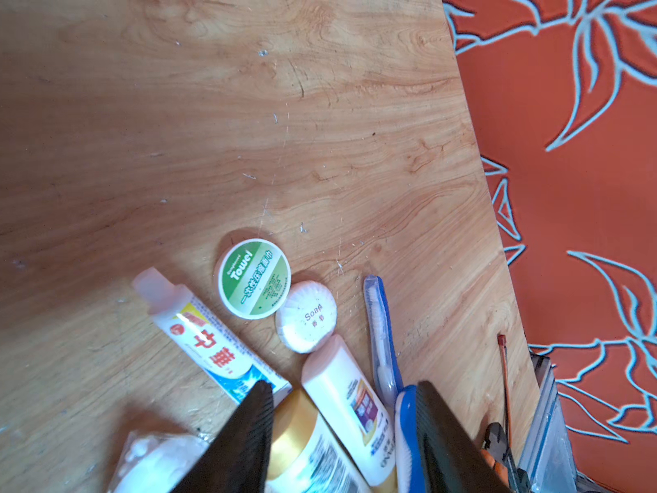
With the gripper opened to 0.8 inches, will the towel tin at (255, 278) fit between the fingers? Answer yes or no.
No.
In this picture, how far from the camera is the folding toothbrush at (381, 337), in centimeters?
Around 23.0 centimeters.
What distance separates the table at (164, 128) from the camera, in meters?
Around 0.151 meters.
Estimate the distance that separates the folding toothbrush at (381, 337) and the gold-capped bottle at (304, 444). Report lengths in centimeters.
Around 9.3 centimeters.
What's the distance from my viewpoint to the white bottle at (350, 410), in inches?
Around 7.2 inches.
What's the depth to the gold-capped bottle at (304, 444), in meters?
Around 0.162 meters.
